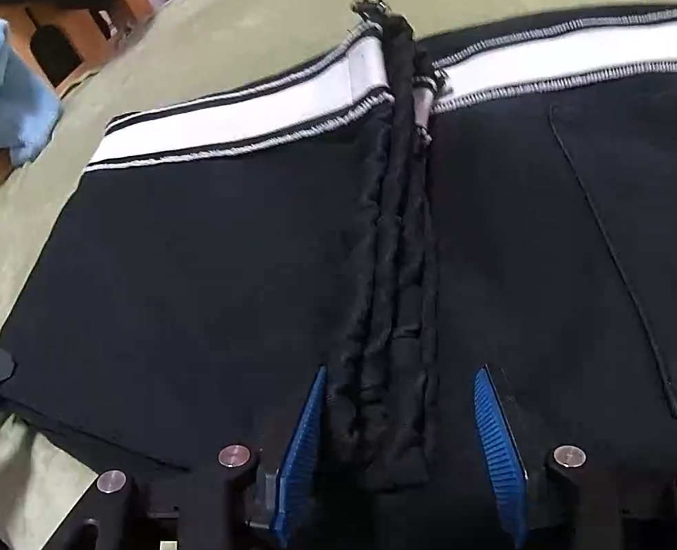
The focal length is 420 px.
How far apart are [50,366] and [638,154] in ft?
1.022

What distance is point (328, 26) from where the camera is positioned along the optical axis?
38.0 centimetres

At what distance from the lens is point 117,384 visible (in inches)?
6.91

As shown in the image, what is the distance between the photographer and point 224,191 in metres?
0.216

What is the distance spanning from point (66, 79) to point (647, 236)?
122.4 centimetres

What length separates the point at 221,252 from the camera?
192 mm

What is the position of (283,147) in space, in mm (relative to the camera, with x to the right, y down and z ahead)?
(-30, -66, 214)

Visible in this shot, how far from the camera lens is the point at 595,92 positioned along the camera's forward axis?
15.8 centimetres

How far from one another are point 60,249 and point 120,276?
9.5cm

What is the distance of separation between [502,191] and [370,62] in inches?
3.58

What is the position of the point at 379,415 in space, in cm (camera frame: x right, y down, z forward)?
(1.1, 4.0, 11.7)

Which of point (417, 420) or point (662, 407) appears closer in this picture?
point (662, 407)

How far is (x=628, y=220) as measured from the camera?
0.385 feet

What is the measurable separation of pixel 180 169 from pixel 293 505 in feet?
0.731

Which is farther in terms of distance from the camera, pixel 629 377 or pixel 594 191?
pixel 594 191

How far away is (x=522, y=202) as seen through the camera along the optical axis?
14.2 cm

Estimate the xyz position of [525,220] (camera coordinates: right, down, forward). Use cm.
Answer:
(6.5, -1.9, 13.7)

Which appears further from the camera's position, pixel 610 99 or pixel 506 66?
pixel 506 66

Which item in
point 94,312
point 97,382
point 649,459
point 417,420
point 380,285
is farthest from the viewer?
point 94,312

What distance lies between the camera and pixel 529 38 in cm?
19.1

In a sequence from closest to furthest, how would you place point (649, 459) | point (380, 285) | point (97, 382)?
1. point (649, 459)
2. point (380, 285)
3. point (97, 382)

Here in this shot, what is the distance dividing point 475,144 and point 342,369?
11.1 cm

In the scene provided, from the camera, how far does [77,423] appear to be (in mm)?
173
